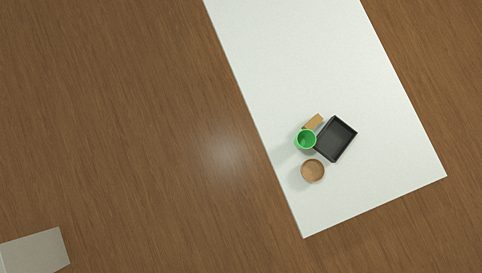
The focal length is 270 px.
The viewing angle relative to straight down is 8 deg.
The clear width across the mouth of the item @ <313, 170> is 7.8 centimetres.
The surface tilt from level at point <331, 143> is 0 deg.
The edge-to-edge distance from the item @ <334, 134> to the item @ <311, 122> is 2.3 centimetres.
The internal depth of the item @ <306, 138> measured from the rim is 9.6 centimetres.
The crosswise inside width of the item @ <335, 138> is 9.4 centimetres.
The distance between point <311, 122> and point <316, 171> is 17.4 centimetres.
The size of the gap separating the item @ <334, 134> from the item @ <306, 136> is 1.0 centimetres.
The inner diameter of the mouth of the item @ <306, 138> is 5.9 centimetres.
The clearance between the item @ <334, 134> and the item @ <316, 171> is 2.8 centimetres.
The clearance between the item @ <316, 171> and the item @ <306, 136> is 3.9 centimetres.
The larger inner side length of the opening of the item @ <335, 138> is 12.6 centimetres.
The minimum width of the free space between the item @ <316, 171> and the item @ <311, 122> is 9.0 centimetres.
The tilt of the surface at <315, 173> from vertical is 90 deg.
